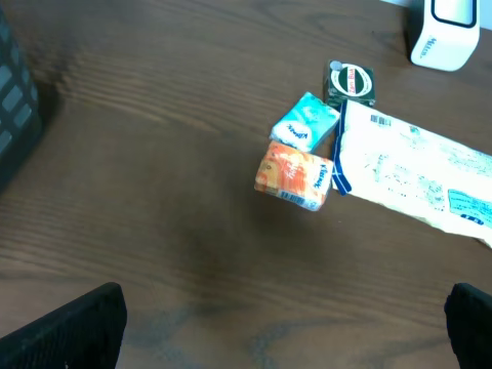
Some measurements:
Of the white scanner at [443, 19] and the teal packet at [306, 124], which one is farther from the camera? The white scanner.
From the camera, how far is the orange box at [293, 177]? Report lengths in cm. 34.4 cm.
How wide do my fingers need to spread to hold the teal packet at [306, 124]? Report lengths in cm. 5.0 cm.
